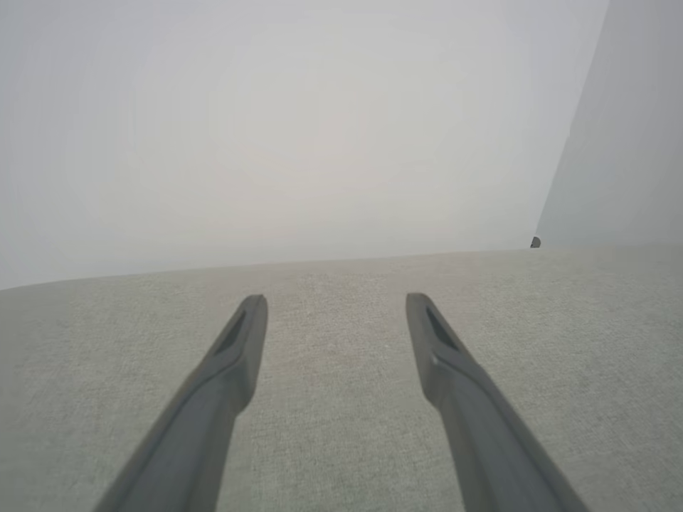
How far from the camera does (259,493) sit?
0.612 ft

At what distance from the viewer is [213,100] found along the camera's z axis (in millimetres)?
481

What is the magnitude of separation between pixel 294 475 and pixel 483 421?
0.168 m

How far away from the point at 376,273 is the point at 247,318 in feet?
0.935

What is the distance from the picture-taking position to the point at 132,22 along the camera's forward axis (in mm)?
409

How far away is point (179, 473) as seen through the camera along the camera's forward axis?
57mm

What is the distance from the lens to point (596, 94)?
0.591 meters

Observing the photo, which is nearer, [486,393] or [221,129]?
[486,393]

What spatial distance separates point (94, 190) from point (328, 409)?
0.487 m

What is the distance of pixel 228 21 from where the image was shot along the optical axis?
1.414ft

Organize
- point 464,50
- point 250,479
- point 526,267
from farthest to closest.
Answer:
point 464,50 → point 526,267 → point 250,479

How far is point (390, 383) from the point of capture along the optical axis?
0.244 m

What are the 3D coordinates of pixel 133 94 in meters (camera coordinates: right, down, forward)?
(-0.279, -0.217, 0.453)

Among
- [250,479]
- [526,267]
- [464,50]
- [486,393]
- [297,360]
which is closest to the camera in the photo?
[486,393]

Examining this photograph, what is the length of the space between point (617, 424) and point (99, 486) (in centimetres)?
31.3

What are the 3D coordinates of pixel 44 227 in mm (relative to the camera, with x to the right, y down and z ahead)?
(-442, -43, 505)

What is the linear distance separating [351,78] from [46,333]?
479 millimetres

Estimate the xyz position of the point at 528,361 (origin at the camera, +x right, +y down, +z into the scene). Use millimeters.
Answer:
(141, 79, 258)

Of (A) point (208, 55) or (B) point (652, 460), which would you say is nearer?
(B) point (652, 460)

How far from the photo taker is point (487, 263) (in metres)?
0.381

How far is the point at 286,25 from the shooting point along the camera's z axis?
449 mm

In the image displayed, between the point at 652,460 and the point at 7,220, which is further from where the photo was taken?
the point at 7,220

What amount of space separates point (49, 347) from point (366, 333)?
0.265m
